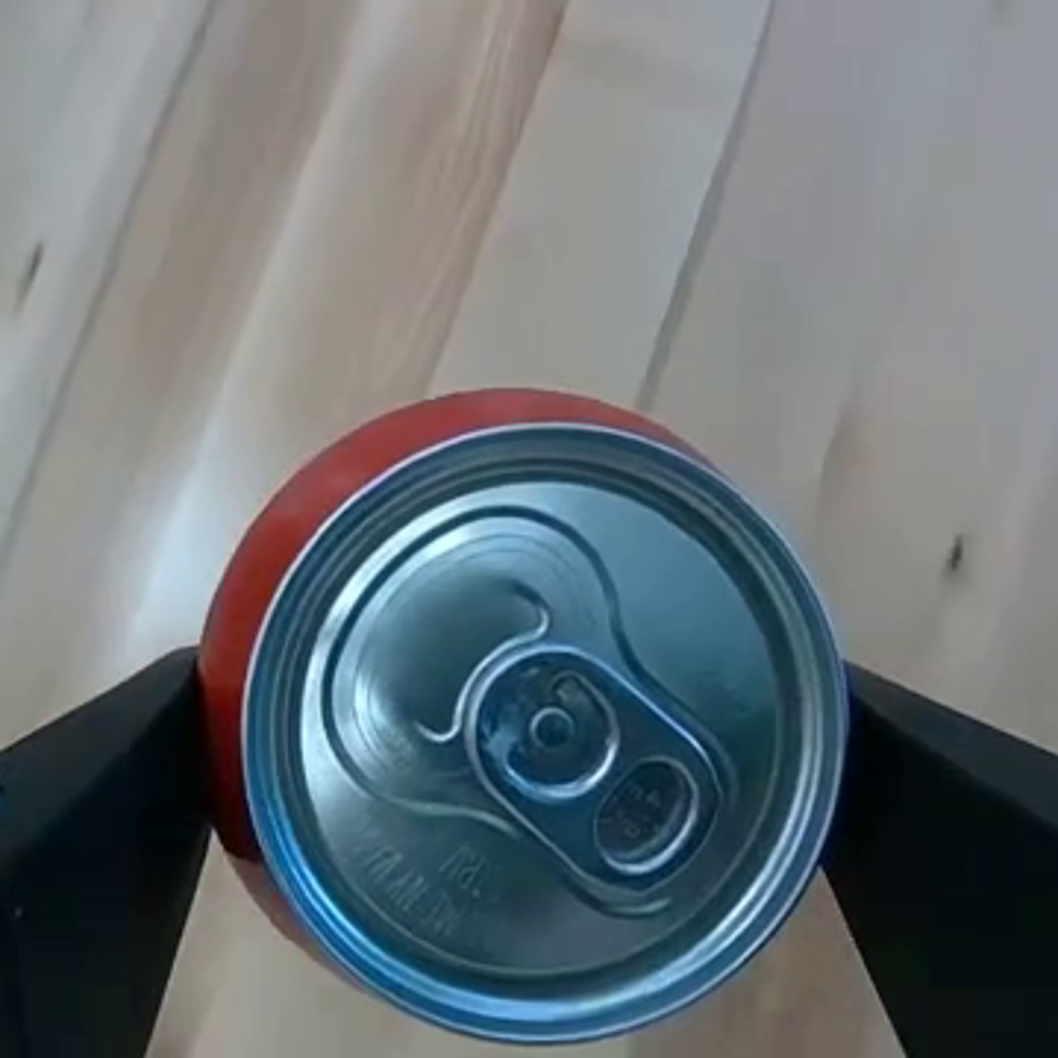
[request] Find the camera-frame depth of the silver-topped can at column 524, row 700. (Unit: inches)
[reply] 3.3 in
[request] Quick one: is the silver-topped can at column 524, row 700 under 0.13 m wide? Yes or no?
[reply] Yes
